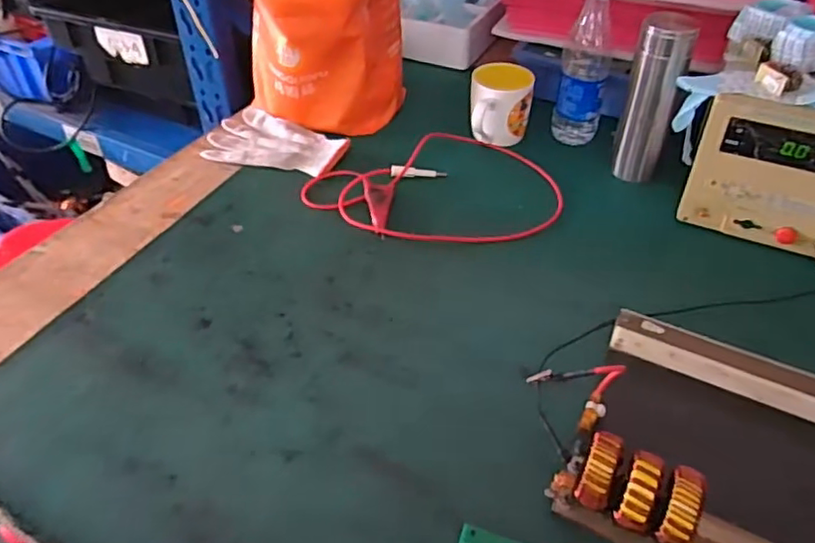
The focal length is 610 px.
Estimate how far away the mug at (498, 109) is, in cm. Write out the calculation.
Endpoints: (502, 62), (502, 147)
Physical span ≈ 11.5 cm
Span in pixels = 147 − 62 = 85 px
Depth = focal length × physical span / span in pixels = 610 × 11.5 / 85 = 82.5 cm
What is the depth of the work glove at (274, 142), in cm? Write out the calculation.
Endpoints: (210, 131), (345, 152)
Physical span ≈ 18.4 cm
Span in pixels = √((345 − 210)² + (152 − 131)²) = 137 px
Depth = focal length × physical span / span in pixels = 610 × 18.4 / 137 = 81.9 cm
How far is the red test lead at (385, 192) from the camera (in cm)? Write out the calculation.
Endpoints: (300, 189), (565, 202)
Physical span ≈ 32.5 cm
Span in pixels = √((565 − 300)² + (202 − 189)²) = 265 px
Depth = focal length × physical span / span in pixels = 610 × 32.5 / 265 = 74.8 cm
